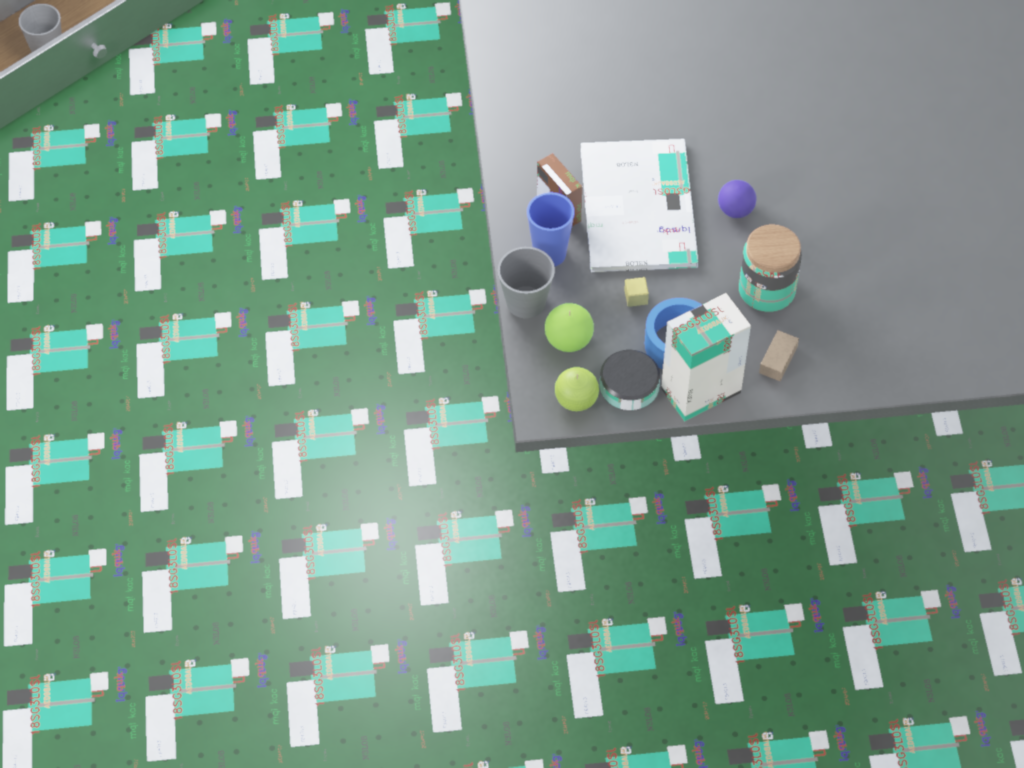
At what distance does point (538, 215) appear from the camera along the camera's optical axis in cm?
338.6

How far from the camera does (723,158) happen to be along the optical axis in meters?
3.52

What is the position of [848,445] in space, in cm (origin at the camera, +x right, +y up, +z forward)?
(60.0, -11.0, 413.4)

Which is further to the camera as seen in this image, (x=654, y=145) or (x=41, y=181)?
(x=41, y=181)

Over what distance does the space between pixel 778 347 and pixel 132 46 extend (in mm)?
1855

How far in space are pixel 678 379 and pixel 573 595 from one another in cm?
85.1

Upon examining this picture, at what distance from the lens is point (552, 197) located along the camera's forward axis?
3.36 m

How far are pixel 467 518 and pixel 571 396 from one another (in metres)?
0.86

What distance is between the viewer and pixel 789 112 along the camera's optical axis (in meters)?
3.57

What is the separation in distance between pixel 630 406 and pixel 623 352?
8.1 cm

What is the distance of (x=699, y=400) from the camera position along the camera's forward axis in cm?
324.8

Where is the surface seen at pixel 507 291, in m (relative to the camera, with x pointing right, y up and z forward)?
(-0.006, 0.132, 3.313)

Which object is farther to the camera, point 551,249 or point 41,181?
point 41,181

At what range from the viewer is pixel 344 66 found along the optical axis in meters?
4.61

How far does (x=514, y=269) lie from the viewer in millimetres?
3362

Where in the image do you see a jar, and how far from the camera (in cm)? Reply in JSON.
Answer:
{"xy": [770, 268], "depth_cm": 328.3}

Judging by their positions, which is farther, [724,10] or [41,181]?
[41,181]

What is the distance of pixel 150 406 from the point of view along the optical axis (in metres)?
4.18
